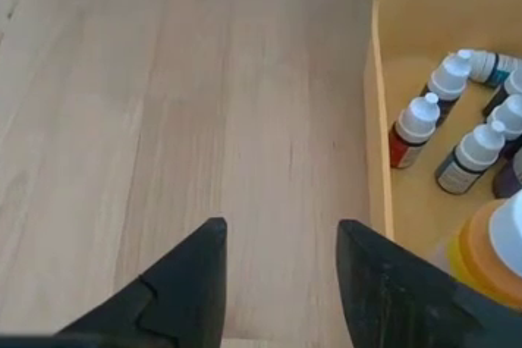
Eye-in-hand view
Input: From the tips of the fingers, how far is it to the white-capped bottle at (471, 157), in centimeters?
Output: 15.1 cm.
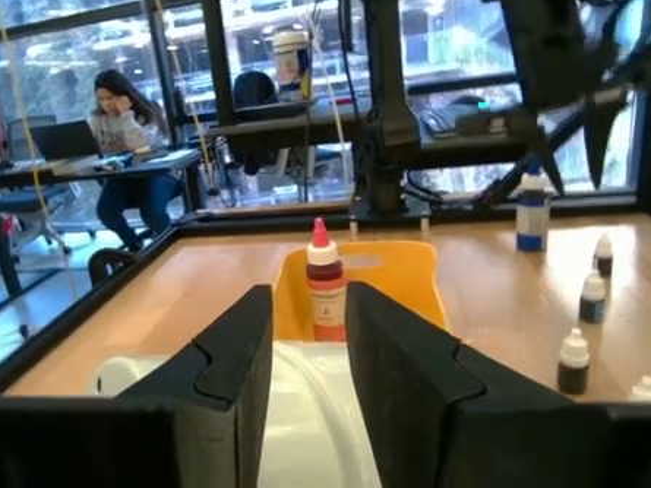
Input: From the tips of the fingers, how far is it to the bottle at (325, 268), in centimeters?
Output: 34.0 cm.
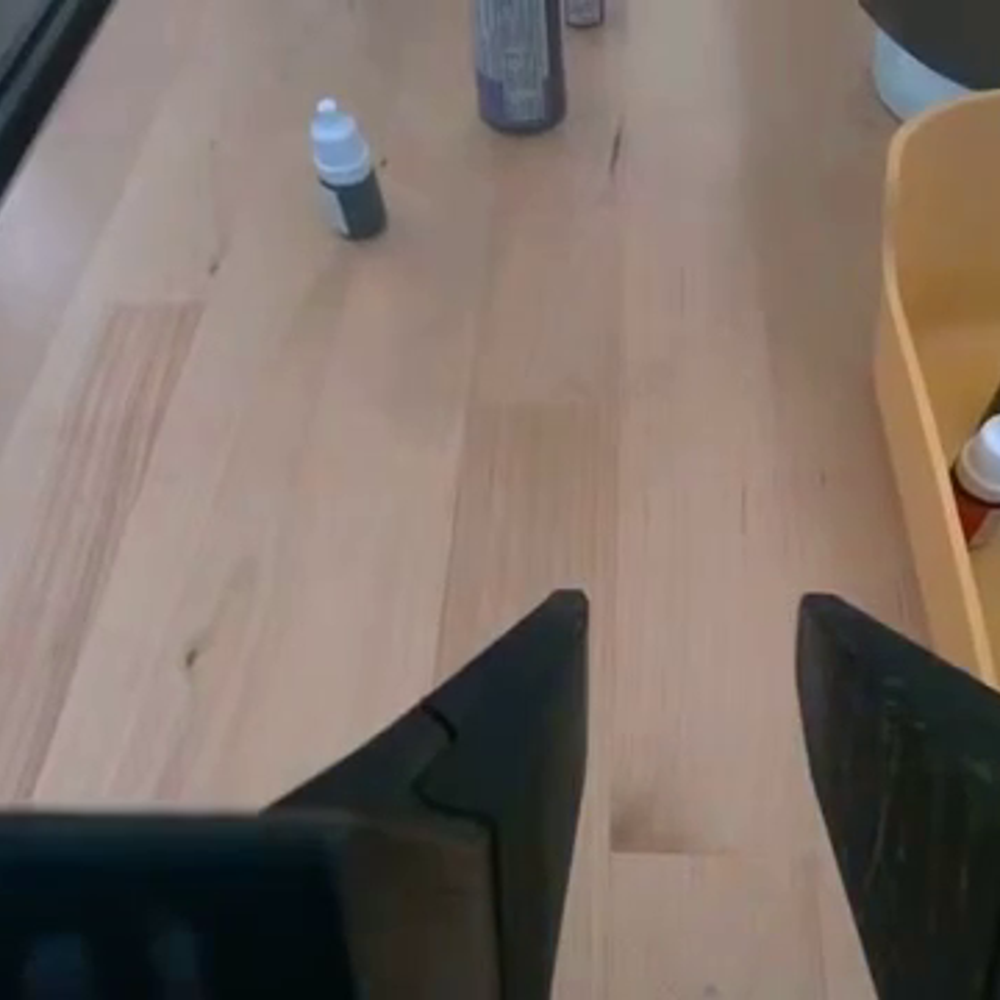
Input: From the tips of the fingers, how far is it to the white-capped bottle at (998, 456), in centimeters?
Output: 13.4 cm.
